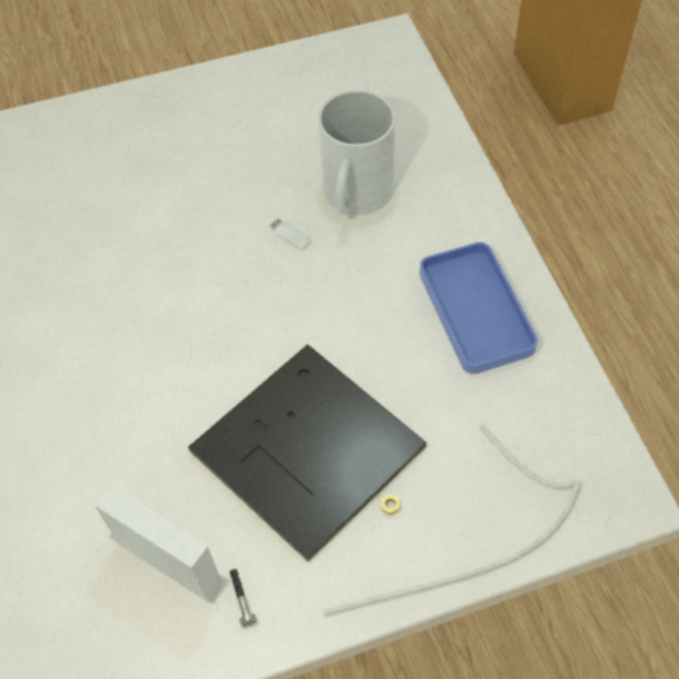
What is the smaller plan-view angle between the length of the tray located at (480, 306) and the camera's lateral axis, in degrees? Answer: About 72 deg
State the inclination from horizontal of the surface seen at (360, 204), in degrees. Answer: About 89 deg
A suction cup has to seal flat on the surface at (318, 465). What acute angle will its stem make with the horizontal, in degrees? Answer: About 90 deg
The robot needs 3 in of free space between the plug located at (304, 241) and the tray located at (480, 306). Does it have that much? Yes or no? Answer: Yes
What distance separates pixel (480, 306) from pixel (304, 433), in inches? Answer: About 9 in
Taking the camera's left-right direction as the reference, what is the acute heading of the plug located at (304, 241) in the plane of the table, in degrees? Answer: About 41 deg
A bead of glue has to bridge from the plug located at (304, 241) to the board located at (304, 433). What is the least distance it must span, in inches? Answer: About 5 in
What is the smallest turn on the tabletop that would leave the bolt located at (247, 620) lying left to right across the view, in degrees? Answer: About 71 deg
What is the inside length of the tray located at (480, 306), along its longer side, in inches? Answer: About 5 in
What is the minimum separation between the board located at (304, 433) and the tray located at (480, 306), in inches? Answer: About 4 in
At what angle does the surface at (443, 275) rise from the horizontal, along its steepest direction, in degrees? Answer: About 0 deg
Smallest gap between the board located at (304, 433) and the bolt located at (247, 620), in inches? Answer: About 2 in
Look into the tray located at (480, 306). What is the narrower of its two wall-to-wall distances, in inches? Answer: About 3 in
